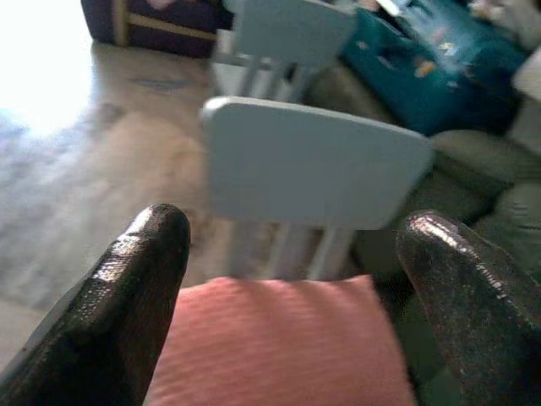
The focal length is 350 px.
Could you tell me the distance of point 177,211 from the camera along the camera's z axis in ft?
0.312

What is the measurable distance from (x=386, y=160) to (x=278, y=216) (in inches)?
7.76

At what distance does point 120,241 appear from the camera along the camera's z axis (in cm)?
7.6

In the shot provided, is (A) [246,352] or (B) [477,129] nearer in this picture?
(A) [246,352]

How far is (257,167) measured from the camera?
1.639 feet

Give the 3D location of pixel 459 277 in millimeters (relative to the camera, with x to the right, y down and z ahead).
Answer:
(41, 17, 76)

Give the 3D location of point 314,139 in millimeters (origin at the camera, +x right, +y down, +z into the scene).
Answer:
(58, -90, 498)

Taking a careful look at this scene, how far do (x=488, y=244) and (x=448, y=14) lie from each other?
42.04 inches

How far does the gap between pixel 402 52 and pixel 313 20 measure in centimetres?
28.2

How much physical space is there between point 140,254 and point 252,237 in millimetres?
518

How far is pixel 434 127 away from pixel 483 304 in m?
0.959

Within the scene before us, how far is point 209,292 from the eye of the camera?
0.564m

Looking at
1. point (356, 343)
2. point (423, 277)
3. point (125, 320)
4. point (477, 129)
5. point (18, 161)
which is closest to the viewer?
point (125, 320)

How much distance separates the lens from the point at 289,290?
23.69 inches

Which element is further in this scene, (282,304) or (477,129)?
(477,129)

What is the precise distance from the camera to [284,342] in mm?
517

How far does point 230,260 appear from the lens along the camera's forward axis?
59.7 cm

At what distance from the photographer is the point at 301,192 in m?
0.545

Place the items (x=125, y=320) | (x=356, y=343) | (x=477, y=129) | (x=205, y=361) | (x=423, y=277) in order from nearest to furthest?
(x=125, y=320) → (x=423, y=277) → (x=205, y=361) → (x=356, y=343) → (x=477, y=129)

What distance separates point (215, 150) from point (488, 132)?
2.619 feet

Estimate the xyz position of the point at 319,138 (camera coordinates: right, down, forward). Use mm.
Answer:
(65, -91, 500)

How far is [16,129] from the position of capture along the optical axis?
1.178m

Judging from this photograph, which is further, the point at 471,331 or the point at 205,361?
the point at 205,361
